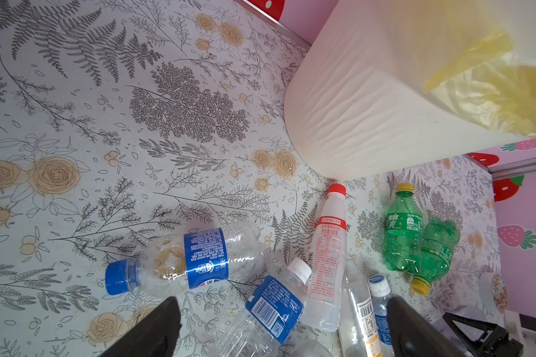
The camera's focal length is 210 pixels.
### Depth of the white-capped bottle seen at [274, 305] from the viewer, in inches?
Around 9.9 inches.

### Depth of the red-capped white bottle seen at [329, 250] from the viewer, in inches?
Around 12.0 inches.

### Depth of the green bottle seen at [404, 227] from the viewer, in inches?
Around 15.5 inches.

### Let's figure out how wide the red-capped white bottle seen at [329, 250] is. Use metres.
I'd put it at 0.047 metres.

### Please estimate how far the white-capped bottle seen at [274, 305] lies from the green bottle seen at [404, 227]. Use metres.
Approximately 0.279 metres.

